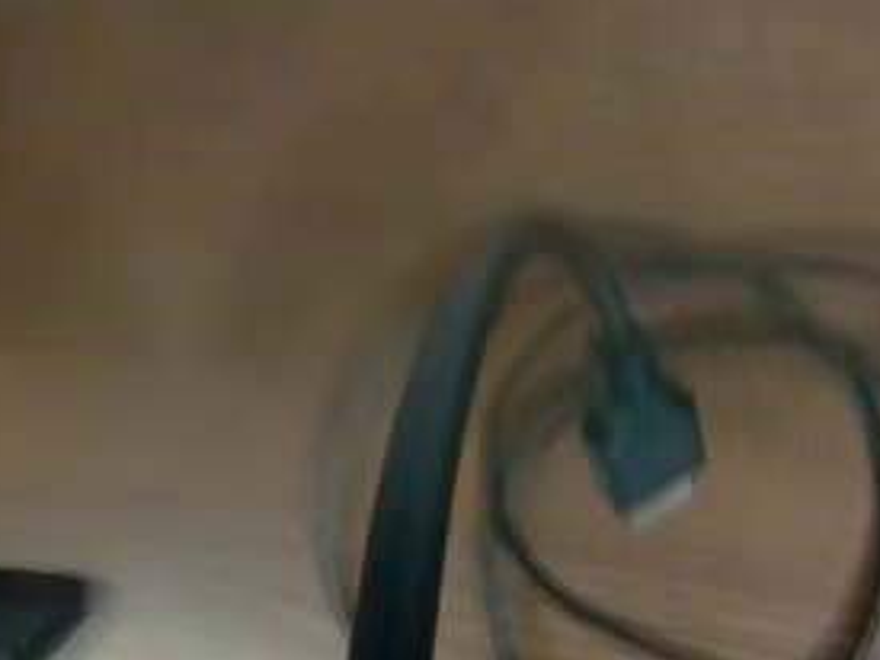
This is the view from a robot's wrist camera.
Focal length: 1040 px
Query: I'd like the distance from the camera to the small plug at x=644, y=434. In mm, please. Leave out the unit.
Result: 341
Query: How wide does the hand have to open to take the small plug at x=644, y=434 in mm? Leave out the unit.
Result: 36
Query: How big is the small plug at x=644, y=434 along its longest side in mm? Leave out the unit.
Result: 53
